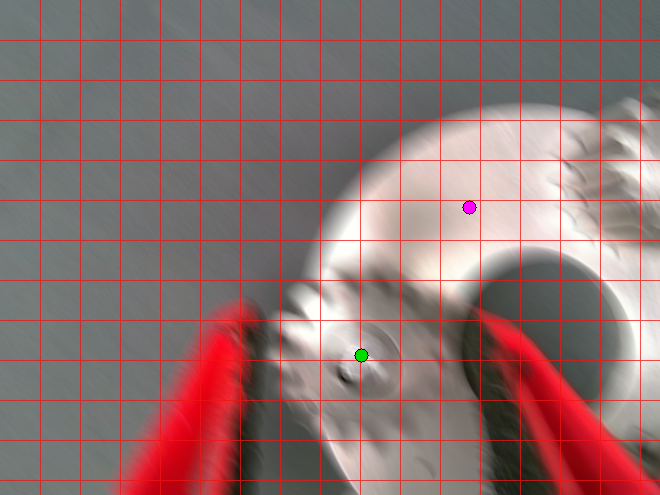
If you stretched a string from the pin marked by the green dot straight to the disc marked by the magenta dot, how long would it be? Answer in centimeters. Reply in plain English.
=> Taking depth into account, the pin marked by the green dot and the disc marked by the magenta dot are 5.7cm apart.
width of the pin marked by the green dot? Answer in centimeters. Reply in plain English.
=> The pin marked by the green dot measures 1.5cm across.
